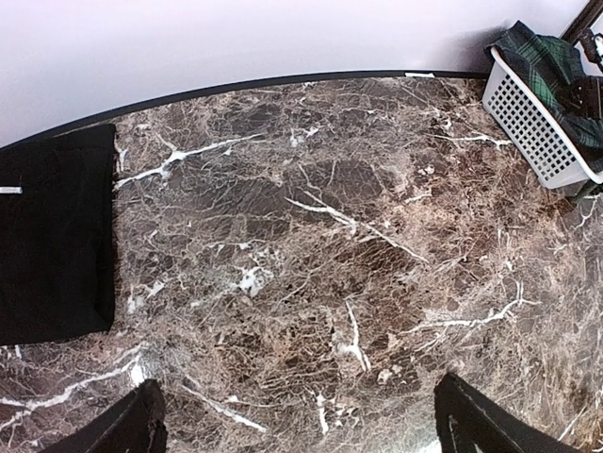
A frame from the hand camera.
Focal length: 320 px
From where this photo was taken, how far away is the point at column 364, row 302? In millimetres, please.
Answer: 308 millimetres
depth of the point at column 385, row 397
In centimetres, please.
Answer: 27.4 centimetres
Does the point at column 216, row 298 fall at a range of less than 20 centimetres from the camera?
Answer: no
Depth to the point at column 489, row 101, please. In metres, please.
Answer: 0.442 metres
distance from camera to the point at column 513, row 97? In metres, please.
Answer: 0.384 metres
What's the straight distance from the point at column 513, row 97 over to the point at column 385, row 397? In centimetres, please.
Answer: 45.0 centimetres
